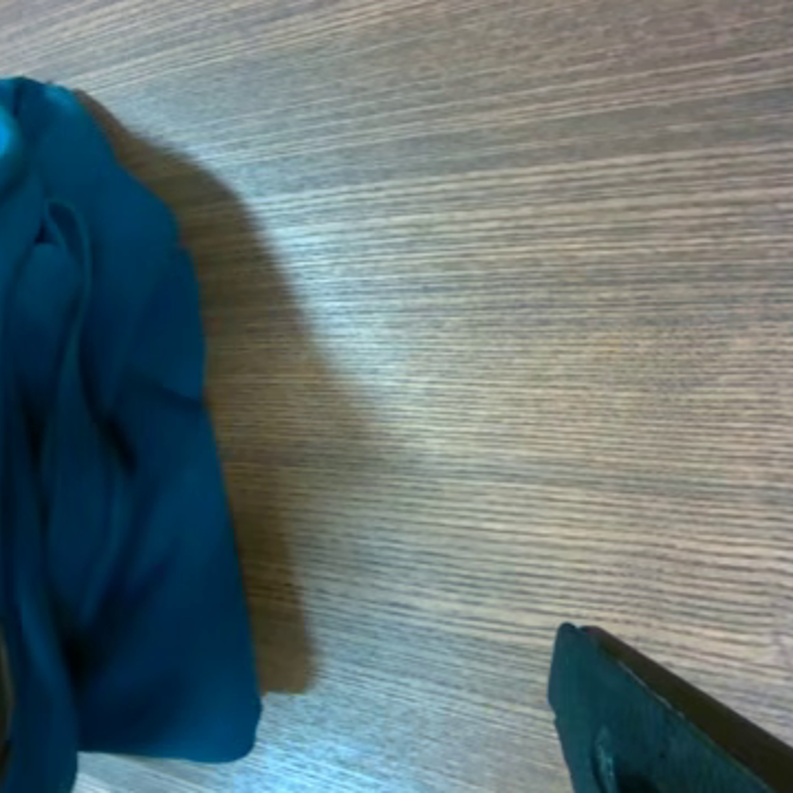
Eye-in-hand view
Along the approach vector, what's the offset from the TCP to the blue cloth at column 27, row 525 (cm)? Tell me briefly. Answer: About 11.1 cm.
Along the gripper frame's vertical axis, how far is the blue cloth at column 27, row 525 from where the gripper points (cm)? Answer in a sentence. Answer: It's 5.7 cm down.
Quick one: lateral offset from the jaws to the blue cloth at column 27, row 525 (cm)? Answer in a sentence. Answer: I'd say 8.4 cm to the left.
